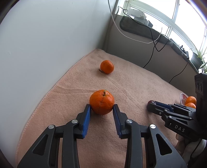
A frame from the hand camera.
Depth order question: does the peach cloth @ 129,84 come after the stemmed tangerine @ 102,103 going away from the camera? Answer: yes
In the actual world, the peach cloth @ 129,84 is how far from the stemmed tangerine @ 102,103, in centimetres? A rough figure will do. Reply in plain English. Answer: A straight line from the peach cloth @ 129,84 to the stemmed tangerine @ 102,103 would be 12 cm long.
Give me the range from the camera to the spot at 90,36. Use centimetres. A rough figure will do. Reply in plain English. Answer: Along the camera's viewing axis, the spot at 90,36 is 21 cm out.
